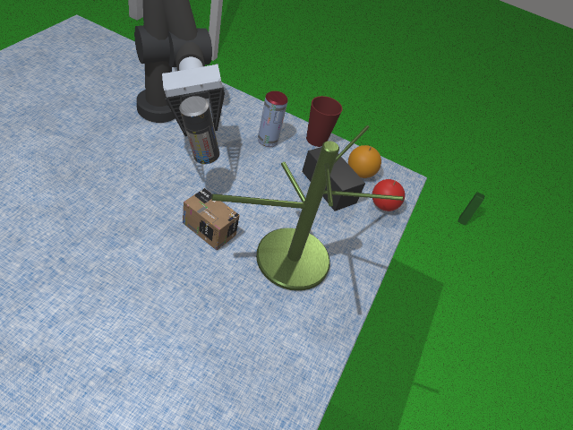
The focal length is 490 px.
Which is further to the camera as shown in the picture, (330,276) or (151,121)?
(151,121)

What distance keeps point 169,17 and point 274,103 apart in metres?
0.284

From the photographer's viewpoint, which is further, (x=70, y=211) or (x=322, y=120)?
(x=322, y=120)

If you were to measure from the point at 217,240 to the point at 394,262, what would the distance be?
1450 mm

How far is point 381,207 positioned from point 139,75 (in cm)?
73.3

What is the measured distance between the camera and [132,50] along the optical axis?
1.371 metres

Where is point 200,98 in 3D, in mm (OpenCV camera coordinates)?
(-156, -210, 880)

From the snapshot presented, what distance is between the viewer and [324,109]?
1231 millimetres

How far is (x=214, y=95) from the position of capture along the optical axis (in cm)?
97.4

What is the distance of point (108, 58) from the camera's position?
4.342 ft

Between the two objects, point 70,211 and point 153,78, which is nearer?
point 70,211

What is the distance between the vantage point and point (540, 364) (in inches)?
79.65

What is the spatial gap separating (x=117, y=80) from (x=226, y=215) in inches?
22.74

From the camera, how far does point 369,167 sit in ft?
3.764

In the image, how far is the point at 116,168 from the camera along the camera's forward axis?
106.2cm

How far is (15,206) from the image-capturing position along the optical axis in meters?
0.946

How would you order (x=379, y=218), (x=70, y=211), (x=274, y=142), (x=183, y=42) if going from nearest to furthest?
1. (x=70, y=211)
2. (x=183, y=42)
3. (x=379, y=218)
4. (x=274, y=142)

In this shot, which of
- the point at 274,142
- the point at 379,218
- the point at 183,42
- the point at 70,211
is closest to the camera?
the point at 70,211

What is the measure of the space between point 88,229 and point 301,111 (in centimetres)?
209.0

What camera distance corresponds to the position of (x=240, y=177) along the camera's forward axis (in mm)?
1117

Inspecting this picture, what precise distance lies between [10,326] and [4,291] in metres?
0.070

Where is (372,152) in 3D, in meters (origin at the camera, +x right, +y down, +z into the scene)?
(0.203, -0.148, 1.152)

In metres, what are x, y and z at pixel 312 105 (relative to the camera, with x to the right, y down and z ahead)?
(0.064, -0.265, 1.174)
